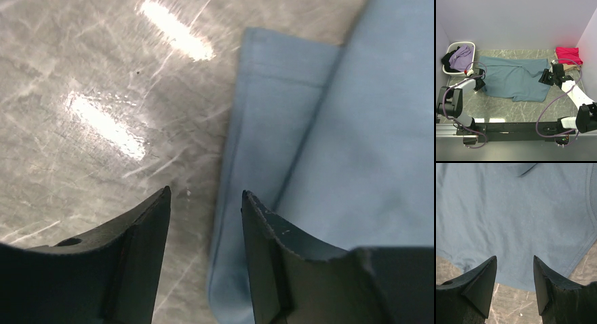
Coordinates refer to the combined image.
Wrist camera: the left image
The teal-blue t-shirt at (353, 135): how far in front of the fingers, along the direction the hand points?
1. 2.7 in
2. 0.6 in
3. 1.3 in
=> 3.
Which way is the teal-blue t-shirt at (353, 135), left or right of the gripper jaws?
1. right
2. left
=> 1.
